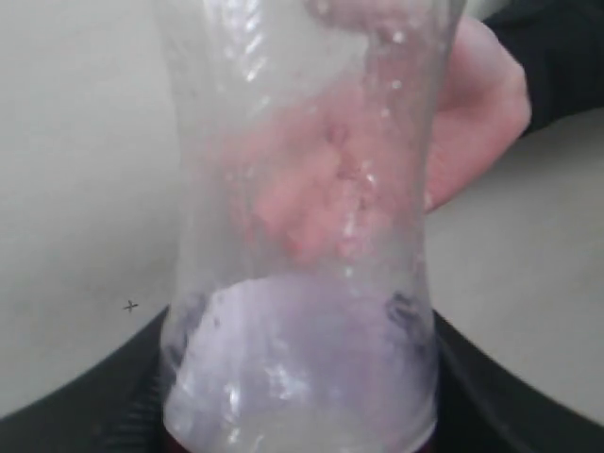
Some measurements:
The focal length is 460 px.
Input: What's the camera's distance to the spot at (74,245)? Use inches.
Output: Close to 12.1in.
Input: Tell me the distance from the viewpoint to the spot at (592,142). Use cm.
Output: 38.8cm.
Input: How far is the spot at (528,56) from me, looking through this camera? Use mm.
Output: I'd estimate 260mm.
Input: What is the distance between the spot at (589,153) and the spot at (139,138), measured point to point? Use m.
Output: Estimated: 0.354m.
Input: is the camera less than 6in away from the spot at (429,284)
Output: No
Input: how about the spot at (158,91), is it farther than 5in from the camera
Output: Yes
